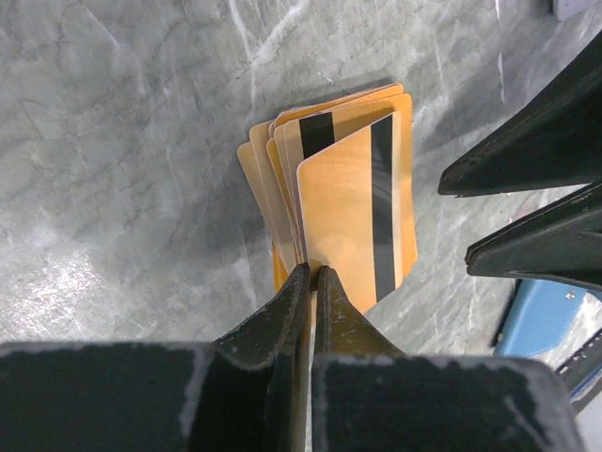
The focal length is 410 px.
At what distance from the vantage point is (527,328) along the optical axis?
0.269 metres

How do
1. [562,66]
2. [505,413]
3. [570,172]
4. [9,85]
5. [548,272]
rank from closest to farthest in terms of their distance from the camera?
1. [505,413]
2. [9,85]
3. [548,272]
4. [570,172]
5. [562,66]

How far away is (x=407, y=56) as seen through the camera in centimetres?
15.7

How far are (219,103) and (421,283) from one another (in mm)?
144

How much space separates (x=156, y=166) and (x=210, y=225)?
0.028 m

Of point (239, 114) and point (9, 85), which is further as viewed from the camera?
point (239, 114)

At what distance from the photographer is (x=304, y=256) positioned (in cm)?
14.8

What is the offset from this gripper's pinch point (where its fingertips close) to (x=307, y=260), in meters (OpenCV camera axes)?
(-0.004, -0.006, -0.003)

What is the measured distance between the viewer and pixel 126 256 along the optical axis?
141mm

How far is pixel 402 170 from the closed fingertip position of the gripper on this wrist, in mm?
55

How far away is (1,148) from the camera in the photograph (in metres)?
0.115

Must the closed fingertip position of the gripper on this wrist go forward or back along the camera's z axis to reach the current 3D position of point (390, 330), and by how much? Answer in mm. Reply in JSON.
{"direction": "forward", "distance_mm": 73}

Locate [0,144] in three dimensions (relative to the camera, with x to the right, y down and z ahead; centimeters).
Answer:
(-8.0, -2.2, 11.4)

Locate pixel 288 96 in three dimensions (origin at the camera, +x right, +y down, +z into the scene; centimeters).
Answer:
(-0.4, -4.5, 14.3)

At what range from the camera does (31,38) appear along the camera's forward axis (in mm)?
108

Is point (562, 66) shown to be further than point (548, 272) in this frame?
Yes

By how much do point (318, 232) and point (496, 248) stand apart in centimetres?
6.0

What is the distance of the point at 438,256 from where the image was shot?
216 millimetres

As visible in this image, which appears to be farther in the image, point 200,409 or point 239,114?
point 239,114

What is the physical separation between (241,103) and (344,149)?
0.124ft

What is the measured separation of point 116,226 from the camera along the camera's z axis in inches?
5.34

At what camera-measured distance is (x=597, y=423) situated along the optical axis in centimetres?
49.9

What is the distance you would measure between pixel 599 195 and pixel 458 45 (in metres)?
0.089

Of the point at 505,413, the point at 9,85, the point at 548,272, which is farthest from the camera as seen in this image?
the point at 548,272

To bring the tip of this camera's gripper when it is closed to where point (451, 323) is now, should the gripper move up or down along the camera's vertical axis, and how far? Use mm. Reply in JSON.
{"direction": "down", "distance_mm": 43}

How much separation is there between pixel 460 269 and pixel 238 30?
0.174 m

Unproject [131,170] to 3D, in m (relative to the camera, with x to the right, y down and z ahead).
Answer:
(-0.052, -0.017, 0.131)
